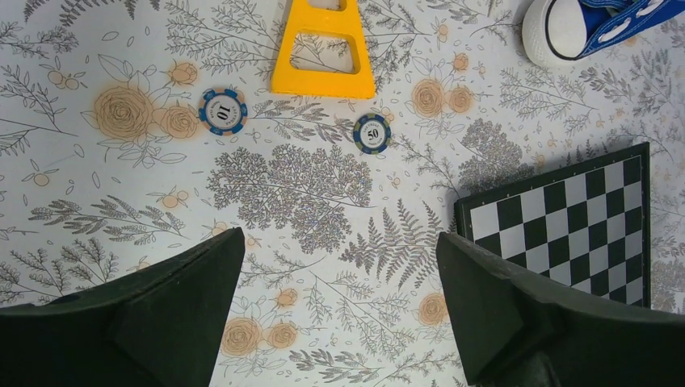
**More than 6 inches between the camera and pixel (96,232)? (yes/no)**
Yes.

**With pixel (79,167) as zero, what's the depth of pixel (619,168)? In inches, please.**
About 7.3 inches.

**Is pixel (443,193) located more distant from the camera compared to pixel (104,59)? (yes/no)**
Yes.

**Which one is more in the foreground, pixel (315,361) or pixel (70,40)?**
Pixel (70,40).

**If you stretched a string from pixel (443,193) straight to pixel (619,168), how long would it be? In inches, please.**
About 10.3 inches.

